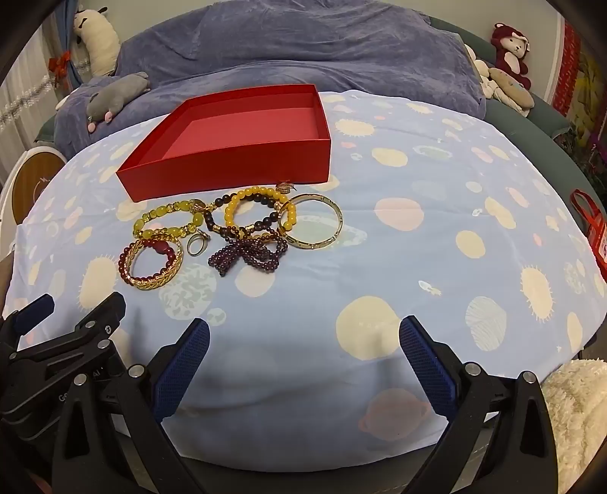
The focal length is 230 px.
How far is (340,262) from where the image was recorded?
0.583ft

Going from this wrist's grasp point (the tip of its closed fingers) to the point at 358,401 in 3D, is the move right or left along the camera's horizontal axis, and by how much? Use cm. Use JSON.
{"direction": "right", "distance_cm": 3.1}

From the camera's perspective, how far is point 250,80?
2.388 ft

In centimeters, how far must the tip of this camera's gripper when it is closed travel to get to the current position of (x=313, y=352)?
2.6

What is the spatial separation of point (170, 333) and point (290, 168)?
17.8cm

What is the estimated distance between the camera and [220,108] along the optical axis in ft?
1.155

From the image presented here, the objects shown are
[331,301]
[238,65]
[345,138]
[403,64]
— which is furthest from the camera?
[238,65]

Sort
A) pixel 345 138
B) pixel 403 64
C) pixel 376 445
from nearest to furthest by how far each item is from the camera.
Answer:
pixel 376 445 → pixel 345 138 → pixel 403 64

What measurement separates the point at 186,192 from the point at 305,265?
0.162 metres

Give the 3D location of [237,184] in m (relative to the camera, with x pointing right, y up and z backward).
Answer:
(-0.069, 0.073, -0.228)

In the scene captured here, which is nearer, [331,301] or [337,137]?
[331,301]

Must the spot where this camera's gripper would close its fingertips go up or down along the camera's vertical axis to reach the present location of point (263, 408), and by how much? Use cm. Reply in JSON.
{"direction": "down", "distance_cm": 5.5}

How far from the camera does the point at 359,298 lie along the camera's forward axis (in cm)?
16.0

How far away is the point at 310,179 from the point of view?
229 mm

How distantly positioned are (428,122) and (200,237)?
44.1 cm

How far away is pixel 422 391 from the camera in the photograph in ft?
0.389

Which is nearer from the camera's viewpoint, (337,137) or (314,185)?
(314,185)

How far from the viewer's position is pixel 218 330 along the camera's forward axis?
0.484ft

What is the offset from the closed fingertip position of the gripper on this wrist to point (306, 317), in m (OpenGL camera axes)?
(0.000, -0.005, -0.024)

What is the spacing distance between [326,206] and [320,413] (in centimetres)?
16.9

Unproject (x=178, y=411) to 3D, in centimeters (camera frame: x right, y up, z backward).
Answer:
(-8.2, -10.1, -11.2)

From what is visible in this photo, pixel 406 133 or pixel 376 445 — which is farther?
pixel 406 133

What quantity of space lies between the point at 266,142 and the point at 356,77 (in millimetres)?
875

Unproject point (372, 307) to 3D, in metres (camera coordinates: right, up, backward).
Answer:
(0.047, -0.035, -0.156)

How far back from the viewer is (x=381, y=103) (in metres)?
0.400

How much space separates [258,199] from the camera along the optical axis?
217mm

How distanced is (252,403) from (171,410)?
6.9 centimetres
